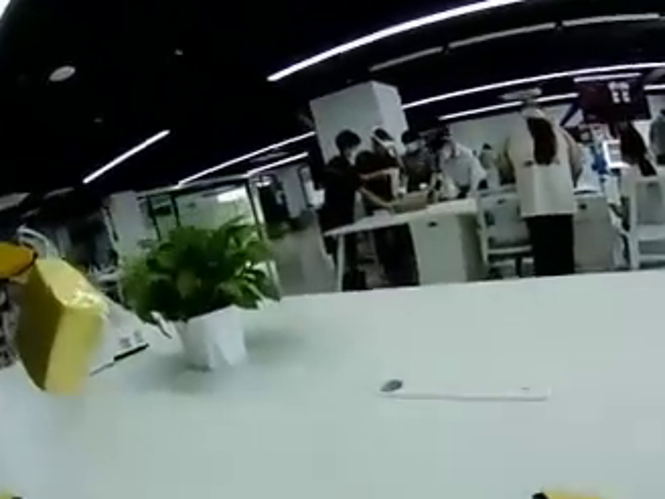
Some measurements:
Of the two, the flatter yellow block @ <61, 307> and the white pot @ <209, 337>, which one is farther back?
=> The white pot.
